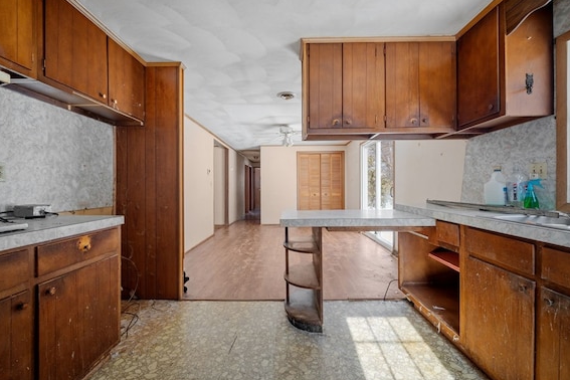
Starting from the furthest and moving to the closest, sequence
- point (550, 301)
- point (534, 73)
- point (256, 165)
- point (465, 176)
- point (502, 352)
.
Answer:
point (256, 165)
point (465, 176)
point (534, 73)
point (502, 352)
point (550, 301)

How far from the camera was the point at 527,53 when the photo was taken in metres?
1.61

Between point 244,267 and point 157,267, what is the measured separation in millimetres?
1244

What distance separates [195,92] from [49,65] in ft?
6.04

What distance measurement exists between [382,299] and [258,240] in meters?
3.18

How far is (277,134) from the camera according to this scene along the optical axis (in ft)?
19.2

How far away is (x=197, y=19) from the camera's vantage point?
1862 mm

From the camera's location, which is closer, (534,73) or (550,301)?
(550,301)

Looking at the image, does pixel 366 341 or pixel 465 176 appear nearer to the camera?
pixel 366 341

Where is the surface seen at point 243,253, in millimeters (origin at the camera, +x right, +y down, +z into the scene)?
(-686, 1060, 4277)

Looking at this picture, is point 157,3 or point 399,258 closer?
point 157,3

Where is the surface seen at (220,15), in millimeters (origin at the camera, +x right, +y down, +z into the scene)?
(-462, -1254, 1816)

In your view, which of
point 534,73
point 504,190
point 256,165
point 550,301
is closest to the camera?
point 550,301

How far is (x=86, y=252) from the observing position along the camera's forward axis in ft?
4.86

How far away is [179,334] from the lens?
6.51ft

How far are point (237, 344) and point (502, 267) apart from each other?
171 cm

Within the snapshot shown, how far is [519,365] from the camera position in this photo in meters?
1.24

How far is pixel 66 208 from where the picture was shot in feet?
6.67

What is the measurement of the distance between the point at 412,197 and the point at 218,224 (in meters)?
5.20

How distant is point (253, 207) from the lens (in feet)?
39.9

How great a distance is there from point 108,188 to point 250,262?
2.07 meters

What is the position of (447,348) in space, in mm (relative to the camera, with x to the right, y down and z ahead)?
(1120, 1087, 1773)

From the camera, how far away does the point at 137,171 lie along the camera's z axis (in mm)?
2553
